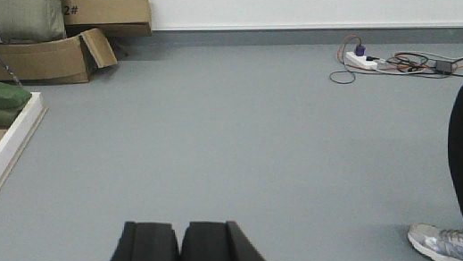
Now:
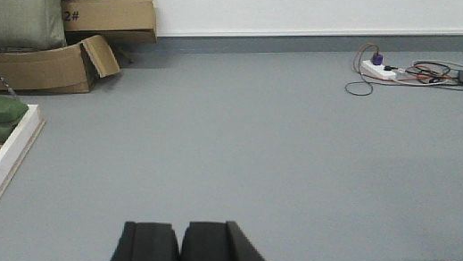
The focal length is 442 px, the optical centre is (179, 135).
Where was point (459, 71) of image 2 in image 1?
[437, 61]
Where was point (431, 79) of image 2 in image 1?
[410, 69]
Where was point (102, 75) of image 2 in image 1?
[100, 66]
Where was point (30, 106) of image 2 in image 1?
[33, 94]
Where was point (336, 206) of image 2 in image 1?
[318, 180]
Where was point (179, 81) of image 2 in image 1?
[173, 72]
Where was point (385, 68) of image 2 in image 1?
[367, 58]
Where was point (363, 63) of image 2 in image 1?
[347, 54]
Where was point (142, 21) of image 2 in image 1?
[138, 14]
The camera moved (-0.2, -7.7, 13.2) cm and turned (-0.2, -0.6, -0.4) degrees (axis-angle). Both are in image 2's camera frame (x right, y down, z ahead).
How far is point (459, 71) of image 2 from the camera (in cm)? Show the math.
Match in image 1: (437, 61)
Lens distortion: small
Without the rotation = (437, 61) rotated by (0.2, 0.6, 0.4) degrees = (444, 61)
Disparity in x = 444 - 459 = -15 px
Pixels from centre = 444 - 179 = 265 px
Depth = (focal length × move right - pixels from centre × move ahead) / disparity = (442 × (-0.2) - 265 × 13.2) / (-15) = (-88.4 - 3498) / (-15) = -3586.4 / (-15) = 239.1 cm
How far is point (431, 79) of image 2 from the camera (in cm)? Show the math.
Match in image 1: (410, 69)
Lens distortion: small
Without the rotation = (410, 69) rotated by (0.2, 0.6, 0.4) degrees = (417, 69)
Disparity in x = 417 - 431 = -14 px
Pixels from centre = 417 - 179 = 238 px
Depth = (focal length × move right - pixels from centre × move ahead) / disparity = (442 × (-0.2) - 238 × 13.2) / (-14) = (-88.4 - 3141.6) / (-14) = -3230 / (-14) = 230.7 cm
